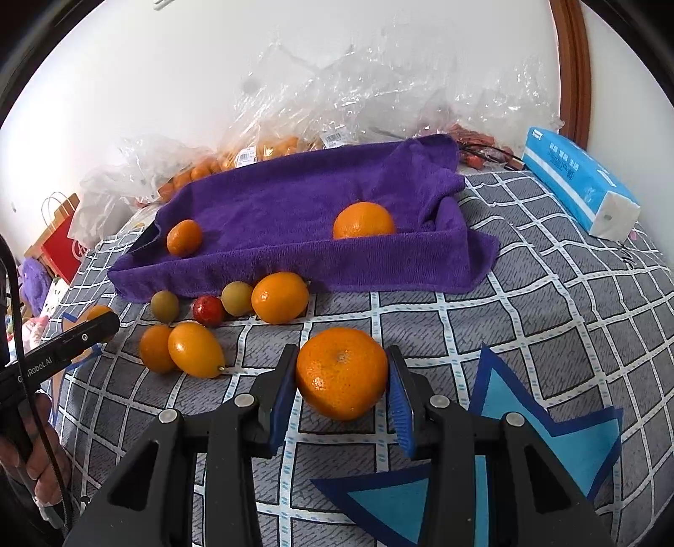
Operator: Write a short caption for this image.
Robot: Gripper reaching for citrus fruit
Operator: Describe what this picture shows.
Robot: A black two-jawed gripper is positioned around an orange citrus fruit above a grey patterned cloth, with more small fruits, a purple towel and clear plastic bags behind it.
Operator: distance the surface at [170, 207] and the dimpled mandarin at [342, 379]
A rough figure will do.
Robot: 333 mm
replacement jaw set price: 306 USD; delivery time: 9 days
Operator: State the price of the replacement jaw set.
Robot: 306 USD
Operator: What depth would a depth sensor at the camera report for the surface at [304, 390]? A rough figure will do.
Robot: 100 mm
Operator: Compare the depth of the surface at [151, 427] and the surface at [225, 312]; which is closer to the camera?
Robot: the surface at [151, 427]
